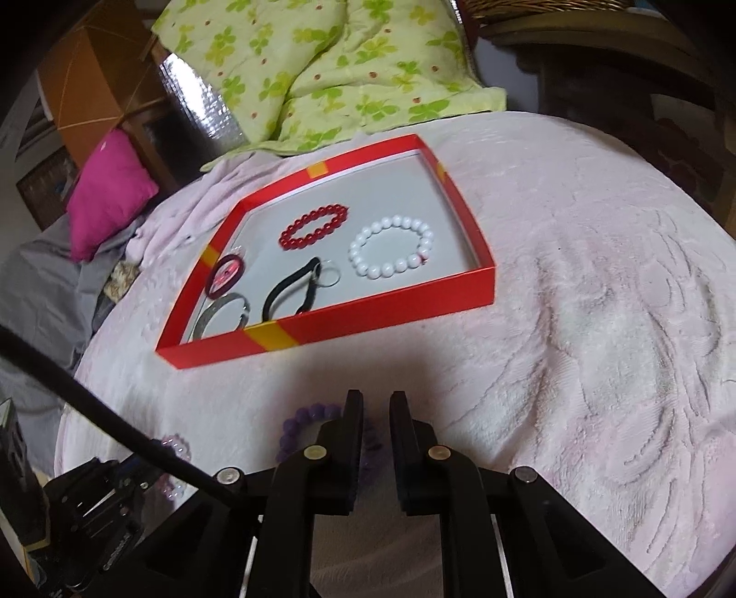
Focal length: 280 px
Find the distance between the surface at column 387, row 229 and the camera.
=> The surface at column 387, row 229 sits about 224 mm away.
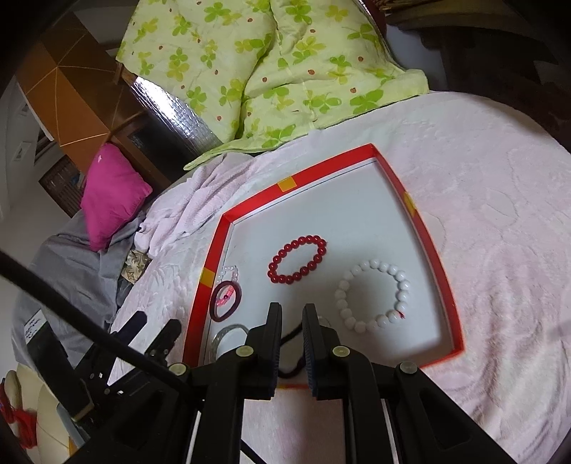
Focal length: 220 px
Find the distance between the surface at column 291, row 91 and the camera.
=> The surface at column 291, row 91 sits about 560 mm away.
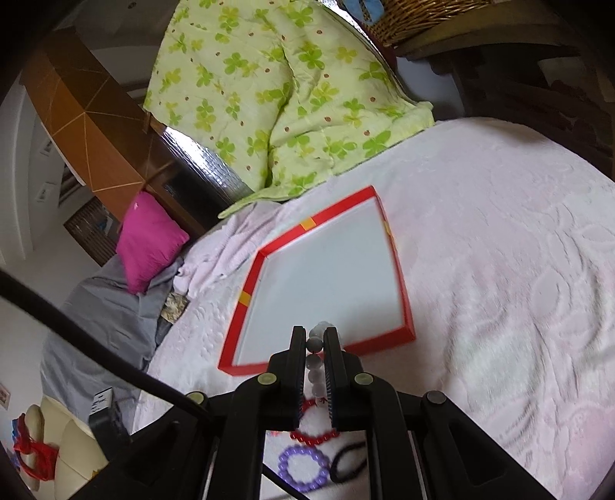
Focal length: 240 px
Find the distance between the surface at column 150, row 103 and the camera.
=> The surface at column 150, row 103 sits about 721 mm away.
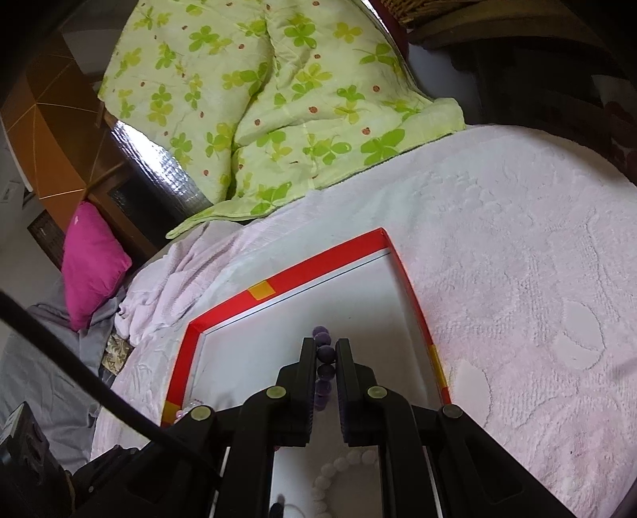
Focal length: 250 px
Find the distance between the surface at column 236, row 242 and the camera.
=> The surface at column 236, row 242 sits about 465 mm away.
